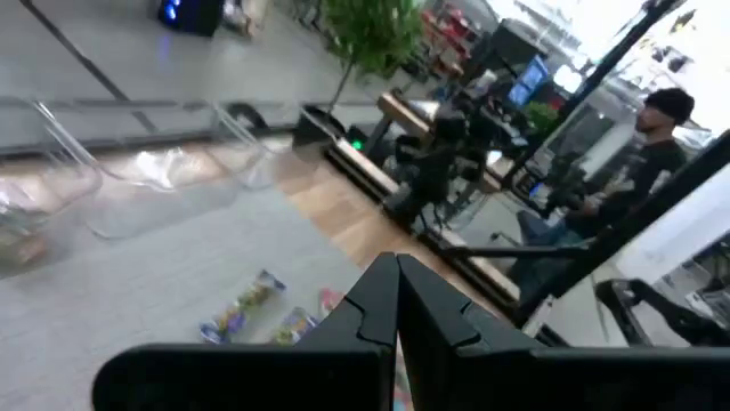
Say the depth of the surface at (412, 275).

I'd say 8.9 cm.

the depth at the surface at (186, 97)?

Maybe 252.8 cm.

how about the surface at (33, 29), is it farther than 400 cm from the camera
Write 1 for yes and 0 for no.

0

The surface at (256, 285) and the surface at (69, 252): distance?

Roughly 21.4 cm.

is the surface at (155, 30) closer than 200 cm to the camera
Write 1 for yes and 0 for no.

0

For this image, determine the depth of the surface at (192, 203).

Roughly 57.5 cm from the viewpoint.

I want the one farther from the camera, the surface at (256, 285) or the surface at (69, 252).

The farther one is the surface at (256, 285).

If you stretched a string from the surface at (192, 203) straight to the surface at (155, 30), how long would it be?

Straight line: 335.0 cm.

